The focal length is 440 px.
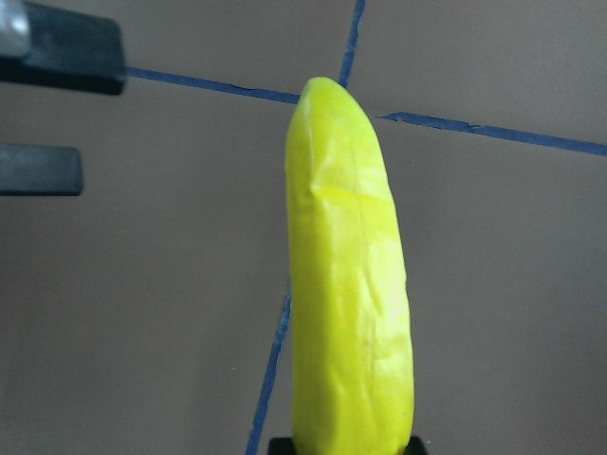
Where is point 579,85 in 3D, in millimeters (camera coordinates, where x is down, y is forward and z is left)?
(-128, 397, -250)

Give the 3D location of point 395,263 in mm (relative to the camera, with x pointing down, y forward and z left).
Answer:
(11, 129, -27)

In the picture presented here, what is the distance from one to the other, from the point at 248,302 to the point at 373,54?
10.66 inches

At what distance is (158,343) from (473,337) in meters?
0.288

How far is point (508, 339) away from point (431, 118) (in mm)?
210

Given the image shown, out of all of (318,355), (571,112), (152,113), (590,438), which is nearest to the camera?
(318,355)

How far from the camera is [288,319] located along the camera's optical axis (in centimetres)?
40.4

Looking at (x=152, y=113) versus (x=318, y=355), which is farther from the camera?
(x=152, y=113)

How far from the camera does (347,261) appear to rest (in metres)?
0.124

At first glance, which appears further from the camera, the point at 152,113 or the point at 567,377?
the point at 152,113

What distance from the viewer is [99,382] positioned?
42.1cm

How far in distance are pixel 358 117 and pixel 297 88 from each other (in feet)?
1.031

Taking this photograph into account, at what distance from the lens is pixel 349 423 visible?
0.380 feet

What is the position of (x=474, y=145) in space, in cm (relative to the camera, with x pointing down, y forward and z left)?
(-7.4, 40.3, -15.6)

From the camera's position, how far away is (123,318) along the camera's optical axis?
1.402 feet

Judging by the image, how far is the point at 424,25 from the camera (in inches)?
16.89

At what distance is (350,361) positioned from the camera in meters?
0.119

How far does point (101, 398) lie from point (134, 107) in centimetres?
29.4

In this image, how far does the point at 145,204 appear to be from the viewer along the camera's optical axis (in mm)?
444

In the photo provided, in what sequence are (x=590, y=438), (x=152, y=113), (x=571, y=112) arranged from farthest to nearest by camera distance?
(x=152, y=113)
(x=571, y=112)
(x=590, y=438)

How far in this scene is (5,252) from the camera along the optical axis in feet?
1.506

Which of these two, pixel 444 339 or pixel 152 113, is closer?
pixel 444 339

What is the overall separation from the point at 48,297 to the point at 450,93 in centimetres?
44.3
